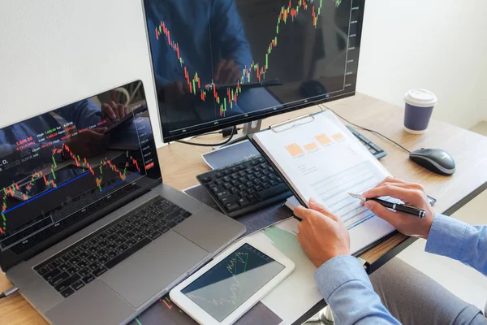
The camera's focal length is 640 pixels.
At its longest, the pen measures roughly 13.3 centimetres.
The direct distance between the pen at 394,205 and the laptop keyboard at 110,245 works out to 47.4 centimetres.
Seen from the camera, of the clipboard at 363,158 and the shirt cuff at 339,274 the further one is the clipboard.
For the pen, the width is 1.1 centimetres.
